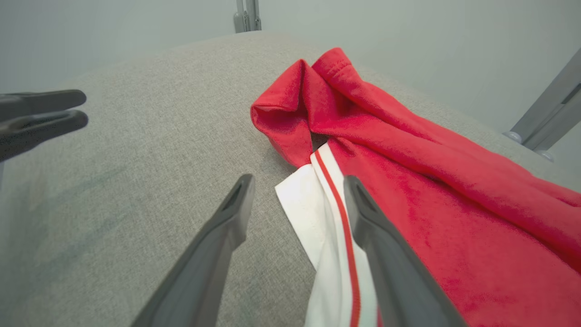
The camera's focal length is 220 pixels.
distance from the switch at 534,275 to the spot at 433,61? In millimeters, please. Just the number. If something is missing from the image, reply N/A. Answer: N/A
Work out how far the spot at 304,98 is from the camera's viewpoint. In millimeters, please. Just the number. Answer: 176
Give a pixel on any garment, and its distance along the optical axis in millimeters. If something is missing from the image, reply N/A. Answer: 408,181, 151 millimetres
